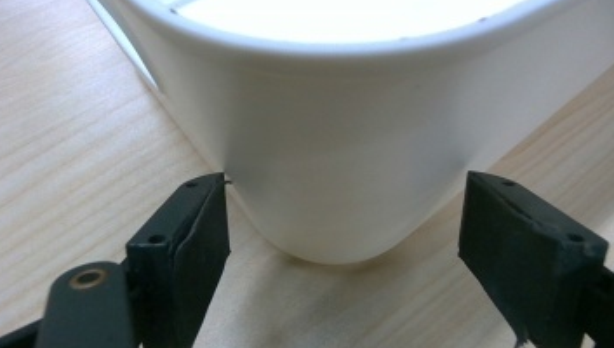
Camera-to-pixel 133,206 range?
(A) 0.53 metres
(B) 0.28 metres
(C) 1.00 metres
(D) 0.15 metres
D
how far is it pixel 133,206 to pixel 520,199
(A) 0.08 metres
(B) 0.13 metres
B
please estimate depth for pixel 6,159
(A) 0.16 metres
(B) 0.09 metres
A
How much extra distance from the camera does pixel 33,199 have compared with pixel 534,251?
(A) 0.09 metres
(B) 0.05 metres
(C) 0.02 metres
A
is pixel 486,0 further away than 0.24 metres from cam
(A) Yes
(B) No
B
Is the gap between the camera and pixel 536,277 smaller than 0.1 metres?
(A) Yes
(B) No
A
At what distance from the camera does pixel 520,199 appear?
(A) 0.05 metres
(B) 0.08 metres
B
